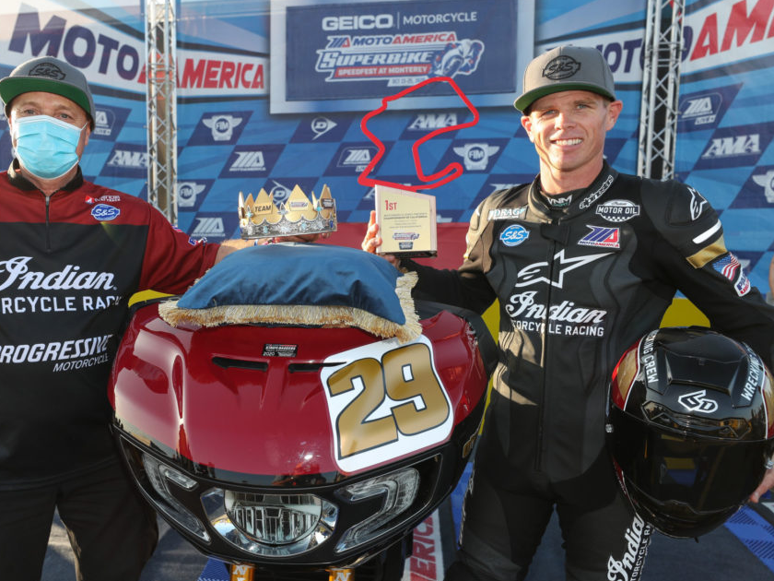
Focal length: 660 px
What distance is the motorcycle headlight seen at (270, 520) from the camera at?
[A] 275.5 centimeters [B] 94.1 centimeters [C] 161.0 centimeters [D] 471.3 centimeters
[B] 94.1 centimeters

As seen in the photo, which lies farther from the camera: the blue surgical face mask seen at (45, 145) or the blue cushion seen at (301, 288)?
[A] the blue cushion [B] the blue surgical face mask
[B] the blue surgical face mask

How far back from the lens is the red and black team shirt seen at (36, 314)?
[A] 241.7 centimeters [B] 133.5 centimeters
[B] 133.5 centimeters

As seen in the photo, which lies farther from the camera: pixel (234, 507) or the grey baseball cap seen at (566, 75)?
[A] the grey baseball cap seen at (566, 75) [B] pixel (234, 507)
[A] the grey baseball cap seen at (566, 75)

